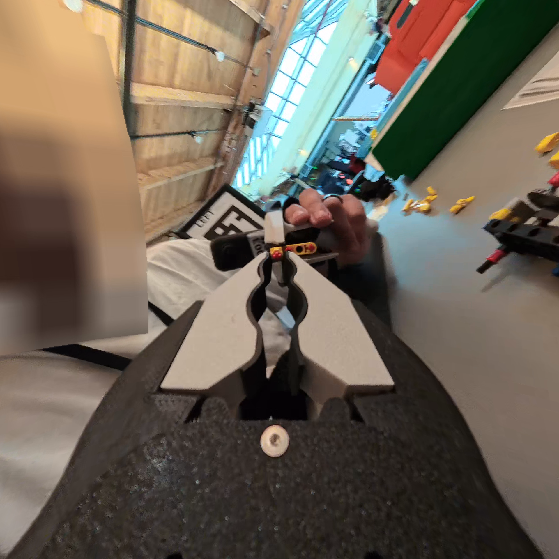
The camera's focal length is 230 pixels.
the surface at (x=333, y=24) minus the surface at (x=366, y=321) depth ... 4.8m
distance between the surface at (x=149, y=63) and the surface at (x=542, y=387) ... 4.2m
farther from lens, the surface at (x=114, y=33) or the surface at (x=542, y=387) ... The surface at (x=114, y=33)
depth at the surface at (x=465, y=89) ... 0.4m
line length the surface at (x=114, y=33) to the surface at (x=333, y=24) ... 4.7m
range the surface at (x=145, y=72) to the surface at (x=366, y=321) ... 4.1m
